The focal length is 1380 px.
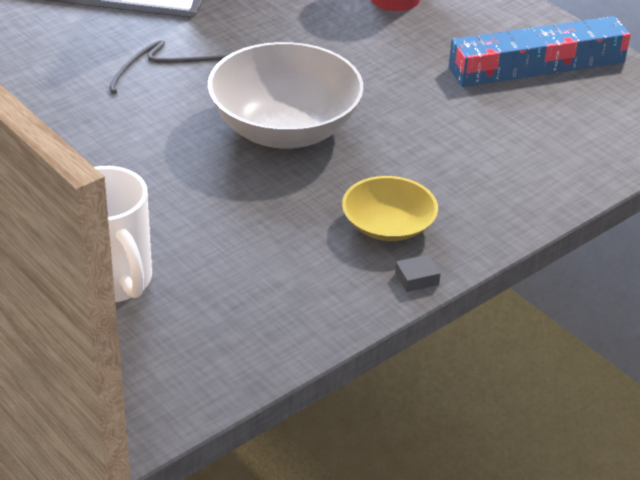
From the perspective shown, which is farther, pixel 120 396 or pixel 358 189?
pixel 358 189

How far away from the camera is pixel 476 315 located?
2272 millimetres

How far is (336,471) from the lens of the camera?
200.9 cm

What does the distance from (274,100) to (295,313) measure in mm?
313

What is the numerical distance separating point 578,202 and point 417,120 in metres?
0.195

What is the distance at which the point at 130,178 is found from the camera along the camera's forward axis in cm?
118.4

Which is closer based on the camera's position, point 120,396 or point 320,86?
point 120,396

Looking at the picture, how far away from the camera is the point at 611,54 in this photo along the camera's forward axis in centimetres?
149.6

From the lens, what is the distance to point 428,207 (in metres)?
1.280

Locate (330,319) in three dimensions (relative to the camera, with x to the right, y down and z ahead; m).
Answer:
(0.009, 0.068, 1.184)

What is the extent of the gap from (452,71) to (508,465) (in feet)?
2.498

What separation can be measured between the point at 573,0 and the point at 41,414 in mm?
1155

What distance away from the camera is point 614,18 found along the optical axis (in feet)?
4.951

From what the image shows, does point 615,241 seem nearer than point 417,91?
No

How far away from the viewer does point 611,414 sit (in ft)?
6.933

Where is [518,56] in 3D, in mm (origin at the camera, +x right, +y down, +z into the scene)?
(209, -193, 1459)

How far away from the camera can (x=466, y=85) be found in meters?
1.463
